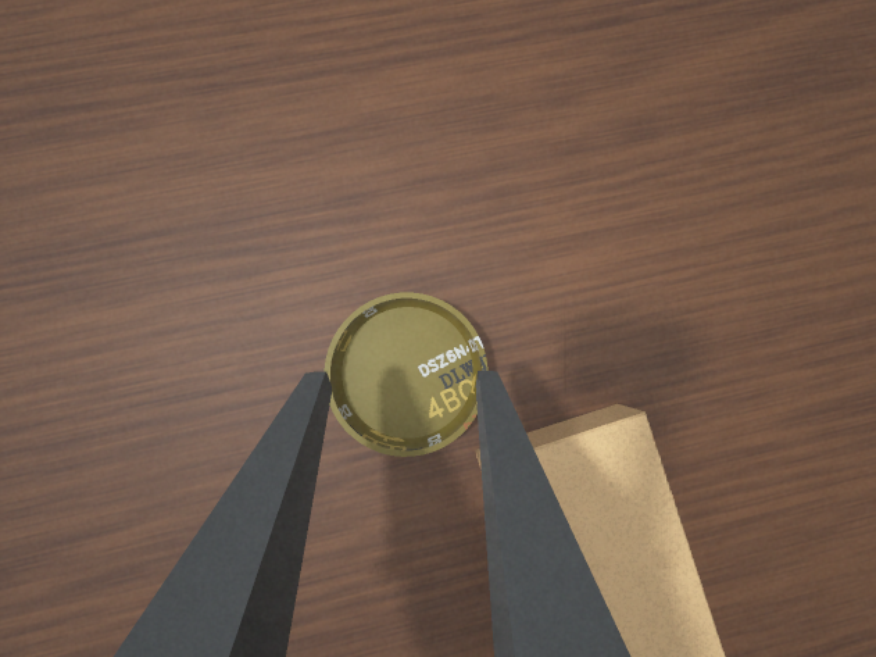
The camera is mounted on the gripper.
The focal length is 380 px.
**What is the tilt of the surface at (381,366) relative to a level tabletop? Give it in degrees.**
0

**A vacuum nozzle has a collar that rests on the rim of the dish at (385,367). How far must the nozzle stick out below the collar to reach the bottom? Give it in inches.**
0.3

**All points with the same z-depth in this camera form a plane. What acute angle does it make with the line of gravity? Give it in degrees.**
87

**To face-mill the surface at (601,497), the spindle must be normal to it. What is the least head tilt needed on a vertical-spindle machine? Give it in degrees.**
0

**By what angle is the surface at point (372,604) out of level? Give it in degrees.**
0

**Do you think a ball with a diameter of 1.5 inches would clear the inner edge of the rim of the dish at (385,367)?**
yes

